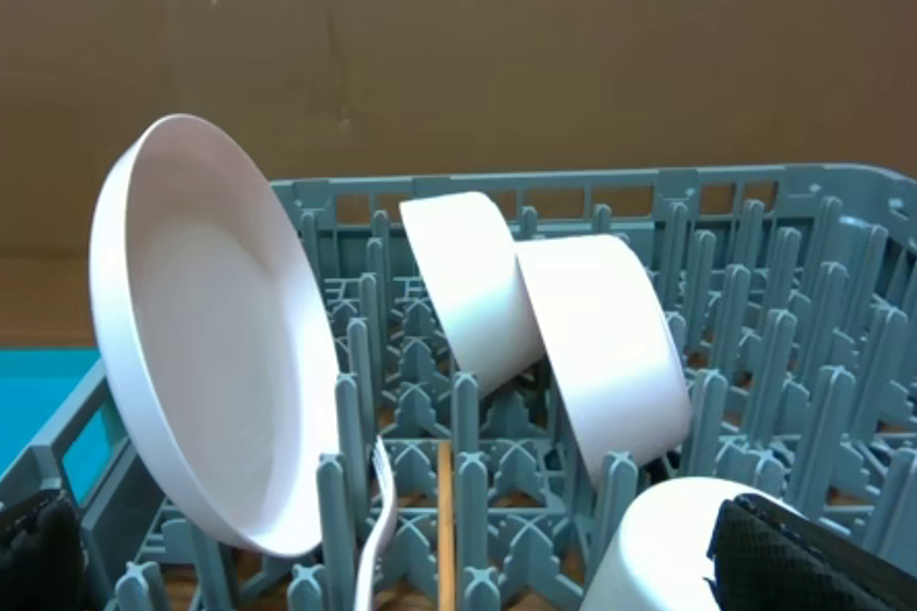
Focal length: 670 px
tip-to-fork @ (x=372, y=554) offset ... 1.1cm to the left; 13.7cm down; 12.4cm forward
forward distance from fingertips along the gripper's pointing direction to the cup @ (x=672, y=574) ... 4.7cm
lateral correction for the cup @ (x=672, y=574) ... right
vertical aim offset for the cup @ (x=672, y=574), gripper frame ... 6.2cm down
